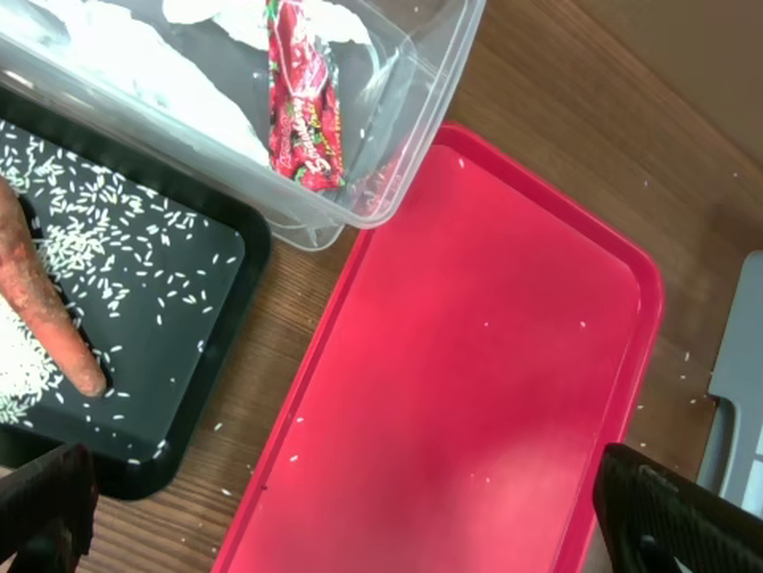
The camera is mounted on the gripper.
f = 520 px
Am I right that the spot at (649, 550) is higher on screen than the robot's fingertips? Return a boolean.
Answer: false
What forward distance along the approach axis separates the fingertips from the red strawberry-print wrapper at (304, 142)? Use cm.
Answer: 29.4 cm
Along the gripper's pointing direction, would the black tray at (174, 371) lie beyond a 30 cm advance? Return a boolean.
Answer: false
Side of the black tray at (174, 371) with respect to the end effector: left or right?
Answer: left
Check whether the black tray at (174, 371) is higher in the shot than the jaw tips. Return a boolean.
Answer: true
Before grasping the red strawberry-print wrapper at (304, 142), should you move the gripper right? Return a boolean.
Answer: false
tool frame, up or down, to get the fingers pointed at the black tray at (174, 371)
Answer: down
